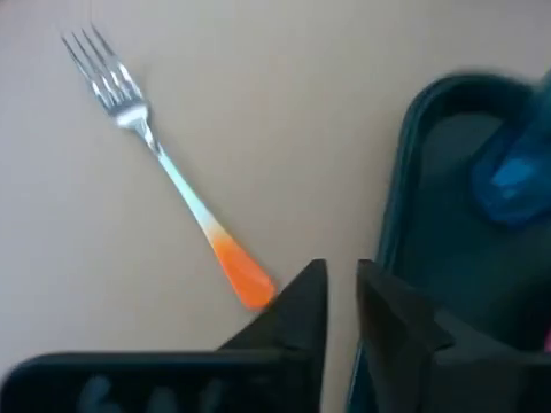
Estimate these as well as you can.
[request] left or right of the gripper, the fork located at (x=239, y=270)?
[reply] left
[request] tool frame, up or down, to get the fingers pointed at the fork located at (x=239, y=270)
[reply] down
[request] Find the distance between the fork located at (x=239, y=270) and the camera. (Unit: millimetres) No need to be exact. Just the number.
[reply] 224
